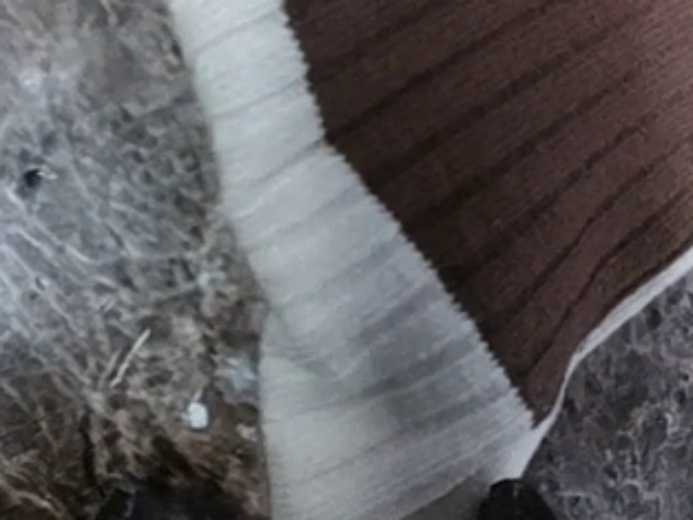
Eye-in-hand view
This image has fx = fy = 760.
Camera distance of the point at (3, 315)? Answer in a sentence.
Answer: The depth of the point at (3, 315) is 0.082m.
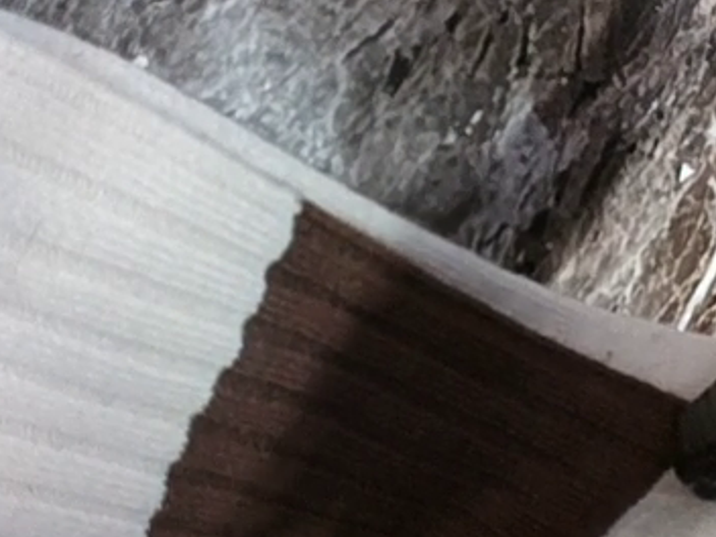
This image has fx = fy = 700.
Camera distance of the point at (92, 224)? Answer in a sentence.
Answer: The depth of the point at (92, 224) is 0.067m.
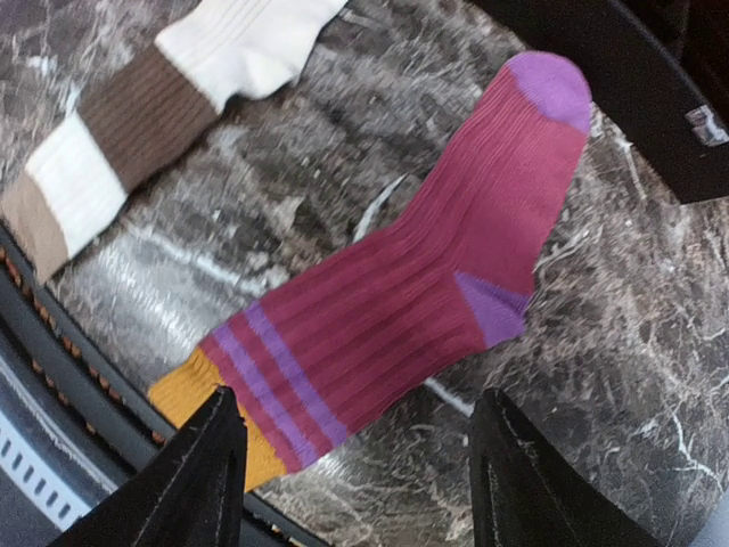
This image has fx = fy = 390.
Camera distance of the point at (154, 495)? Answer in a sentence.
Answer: The depth of the point at (154, 495) is 0.045m.
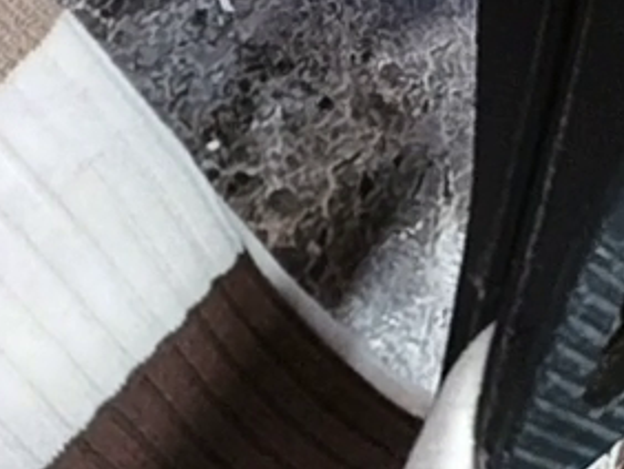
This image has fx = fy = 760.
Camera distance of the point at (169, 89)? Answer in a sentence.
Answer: The depth of the point at (169, 89) is 0.127m.
